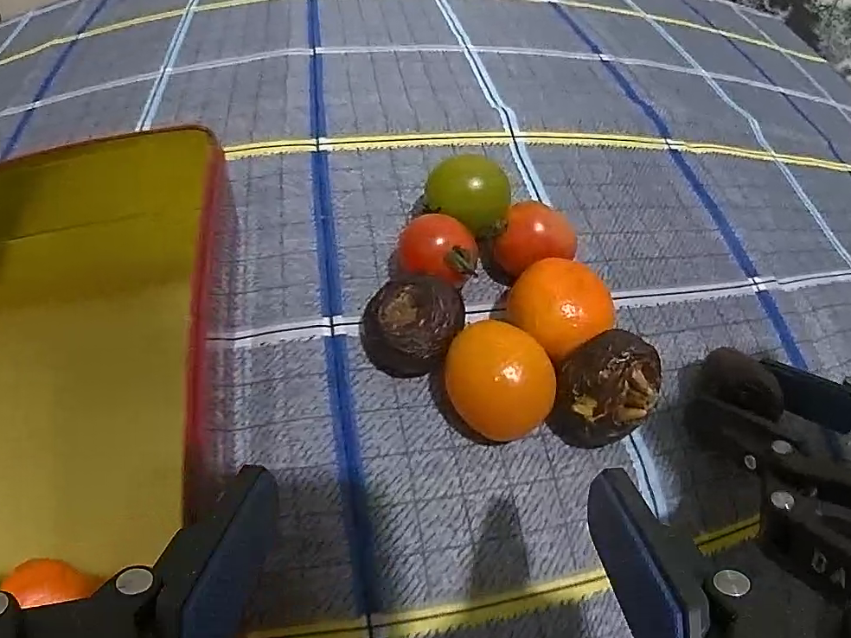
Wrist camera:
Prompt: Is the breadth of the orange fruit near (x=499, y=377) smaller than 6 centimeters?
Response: yes

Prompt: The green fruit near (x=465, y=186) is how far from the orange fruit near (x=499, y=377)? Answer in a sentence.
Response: The distance of the orange fruit near (x=499, y=377) from the green fruit near (x=465, y=186) is about 8.4 centimeters.

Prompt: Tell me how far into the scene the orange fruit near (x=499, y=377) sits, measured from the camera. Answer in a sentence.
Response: The camera is separated from the orange fruit near (x=499, y=377) by 16.2 centimeters.

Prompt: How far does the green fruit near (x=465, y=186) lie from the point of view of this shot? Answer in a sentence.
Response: Along the camera's viewing axis, the green fruit near (x=465, y=186) is 20.5 centimeters out.

